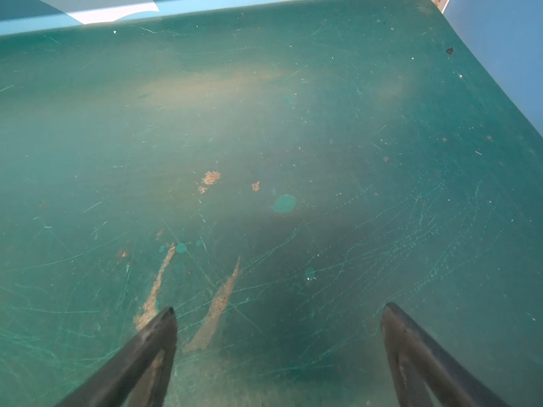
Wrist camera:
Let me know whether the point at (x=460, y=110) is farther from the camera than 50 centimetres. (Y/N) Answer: N
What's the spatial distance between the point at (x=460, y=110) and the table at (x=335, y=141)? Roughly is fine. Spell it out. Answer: thirteen centimetres
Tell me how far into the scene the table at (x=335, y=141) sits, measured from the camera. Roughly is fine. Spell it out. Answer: twenty-one centimetres
